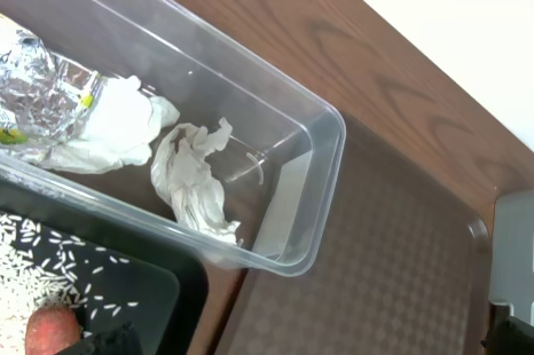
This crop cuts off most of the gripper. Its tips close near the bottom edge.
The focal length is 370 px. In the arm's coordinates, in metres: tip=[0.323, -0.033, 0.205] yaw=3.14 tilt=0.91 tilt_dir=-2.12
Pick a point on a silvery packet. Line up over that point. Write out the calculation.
Silvery packet: pixel (12, 75)
Spot straight below the gripper: (146, 321)
Gap right in the picture ≈ -0.103 m
Gap up in the picture ≈ 0.148 m
Picture right, in the arm's axes = (cos(yaw), sin(yaw)) = (cos(3.14), sin(3.14)) = (-1.000, 0.002)
Picture up, in the arm's axes = (-sin(yaw), cos(yaw)) = (-0.002, -1.000)
Move = gap right × picture right + gap up × picture up = -0.103 × (-1.000, 0.002) + 0.148 × (-0.002, -1.000) = (0.103, -0.148) m
New position = tip + move = (0.323, -0.033) + (0.103, -0.148) = (0.426, -0.181) m
Length of the move = √(0.103² + (-0.148)²) = 0.180 m
Lined up to begin with (within 0.02 m)? 0.180 ≥ 0.02, so no
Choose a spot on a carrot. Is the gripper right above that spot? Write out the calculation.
Carrot: pixel (52, 332)
Spot straight below the gripper: (146, 321)
Gap right in the picture ≈ -0.056 m
Gap up in the picture ≈ -0.006 m
Picture right, in the arm's axes = (cos(yaw), sin(yaw)) = (cos(3.14), sin(3.14)) = (-1.000, 0.002)
Picture up, in the arm's axes = (-sin(yaw), cos(yaw)) = (-0.002, -1.000)
Move = gap right × picture right + gap up × picture up = -0.056 × (-1.000, 0.002) + (-0.006) × (-0.002, -1.000) = (0.056, 0.006) m
New position = tip + move = (0.323, -0.033) + (0.056, 0.006) = (0.379, -0.027) m
Length of the move = √(0.056² + 0.006²) = 0.056 m
Lined up (within 0.02 m)? 0.056 ≥ 0.02, so no
